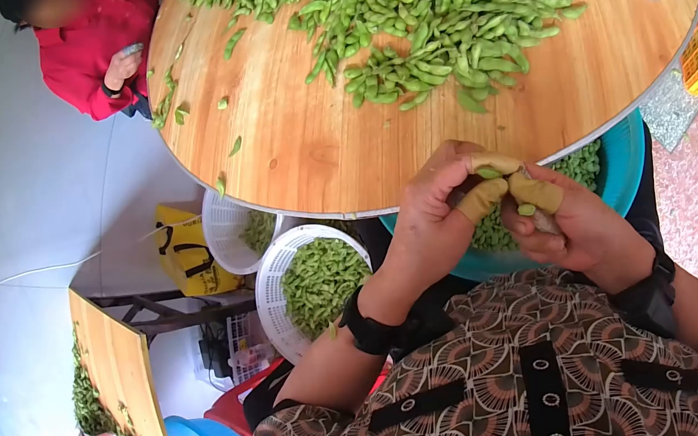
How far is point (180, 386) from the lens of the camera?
43.93 inches

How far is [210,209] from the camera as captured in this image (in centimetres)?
122.4

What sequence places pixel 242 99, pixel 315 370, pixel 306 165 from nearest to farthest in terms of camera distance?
pixel 315 370, pixel 306 165, pixel 242 99

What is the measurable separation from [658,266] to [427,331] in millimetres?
215

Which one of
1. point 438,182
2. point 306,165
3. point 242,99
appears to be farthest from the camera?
point 242,99

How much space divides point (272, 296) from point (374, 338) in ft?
2.699

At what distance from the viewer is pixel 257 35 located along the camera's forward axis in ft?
1.556

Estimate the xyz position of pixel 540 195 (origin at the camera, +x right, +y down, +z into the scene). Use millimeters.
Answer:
(146, -15, 234)

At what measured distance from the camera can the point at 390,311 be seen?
0.272 metres

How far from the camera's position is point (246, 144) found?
0.454m

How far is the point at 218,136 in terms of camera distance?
1.580ft

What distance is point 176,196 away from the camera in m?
1.279

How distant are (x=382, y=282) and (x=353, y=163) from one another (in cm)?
15.6

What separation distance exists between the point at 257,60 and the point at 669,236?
1180 mm

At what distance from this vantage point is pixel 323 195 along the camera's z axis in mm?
390

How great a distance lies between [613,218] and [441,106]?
20.5cm

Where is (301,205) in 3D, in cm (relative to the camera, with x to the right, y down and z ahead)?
(-5.6, -1.4, 40.3)

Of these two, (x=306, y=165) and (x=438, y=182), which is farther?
(x=306, y=165)

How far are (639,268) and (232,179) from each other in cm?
48.1

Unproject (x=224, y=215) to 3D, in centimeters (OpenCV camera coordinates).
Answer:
(-48.9, -0.2, 127.4)

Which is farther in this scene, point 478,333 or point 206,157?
point 206,157

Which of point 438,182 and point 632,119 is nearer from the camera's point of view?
point 438,182

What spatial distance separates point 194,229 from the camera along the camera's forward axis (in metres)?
1.217
